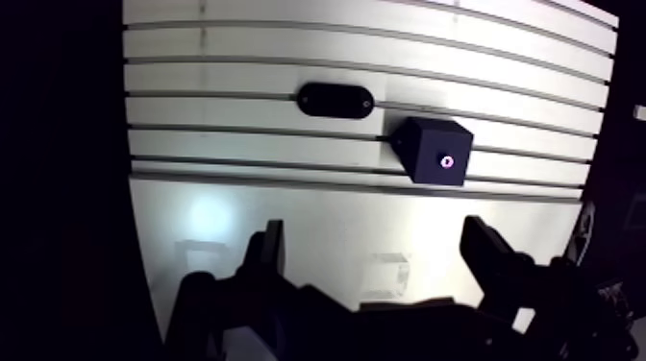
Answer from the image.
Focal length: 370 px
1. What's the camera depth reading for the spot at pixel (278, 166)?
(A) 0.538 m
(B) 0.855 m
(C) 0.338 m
A
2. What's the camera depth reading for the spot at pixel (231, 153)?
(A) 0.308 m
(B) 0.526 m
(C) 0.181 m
B
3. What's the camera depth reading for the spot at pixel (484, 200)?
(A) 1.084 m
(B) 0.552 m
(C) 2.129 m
B
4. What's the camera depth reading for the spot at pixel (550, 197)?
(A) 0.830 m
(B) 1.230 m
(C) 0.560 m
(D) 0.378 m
C
